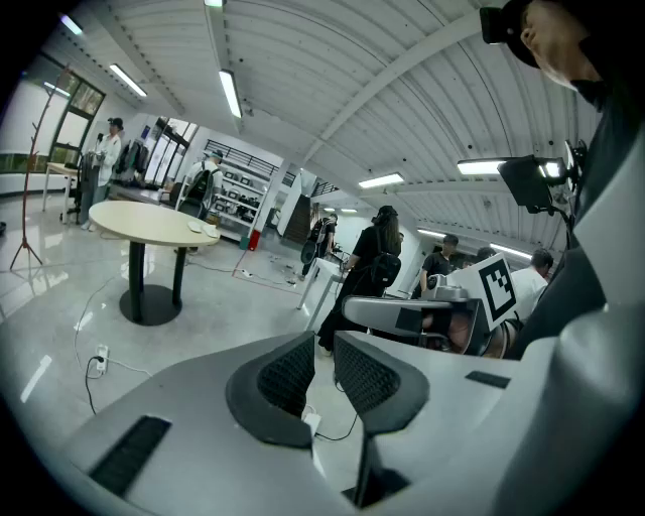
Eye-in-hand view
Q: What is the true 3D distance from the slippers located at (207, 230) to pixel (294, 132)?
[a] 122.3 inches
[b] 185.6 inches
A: [a] 122.3 inches
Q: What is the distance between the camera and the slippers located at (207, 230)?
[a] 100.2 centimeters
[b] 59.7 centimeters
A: [a] 100.2 centimeters
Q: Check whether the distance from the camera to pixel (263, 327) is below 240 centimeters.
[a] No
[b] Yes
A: [b] Yes
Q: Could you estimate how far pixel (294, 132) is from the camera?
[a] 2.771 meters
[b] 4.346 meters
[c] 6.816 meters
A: [a] 2.771 meters
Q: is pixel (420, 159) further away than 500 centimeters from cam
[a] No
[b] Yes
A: [a] No
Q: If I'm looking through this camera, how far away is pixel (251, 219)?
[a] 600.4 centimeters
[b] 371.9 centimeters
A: [b] 371.9 centimeters
